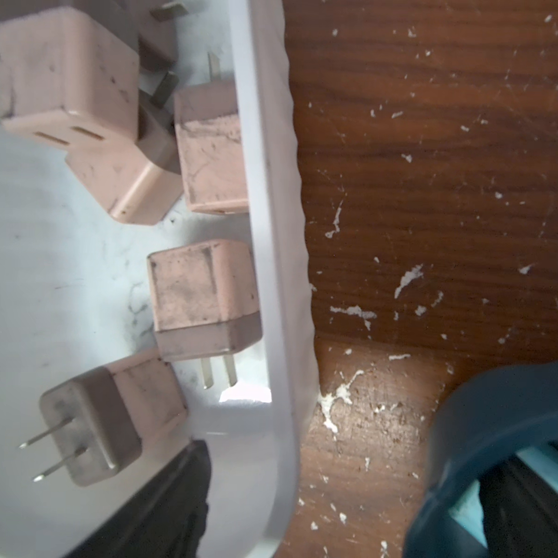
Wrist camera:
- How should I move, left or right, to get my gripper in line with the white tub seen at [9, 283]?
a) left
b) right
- a) left
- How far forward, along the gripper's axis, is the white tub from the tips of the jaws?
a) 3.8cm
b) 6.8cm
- b) 6.8cm
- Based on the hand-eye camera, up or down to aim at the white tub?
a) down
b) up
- b) up
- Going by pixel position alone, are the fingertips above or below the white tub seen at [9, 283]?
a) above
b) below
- b) below
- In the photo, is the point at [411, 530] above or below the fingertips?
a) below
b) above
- a) below
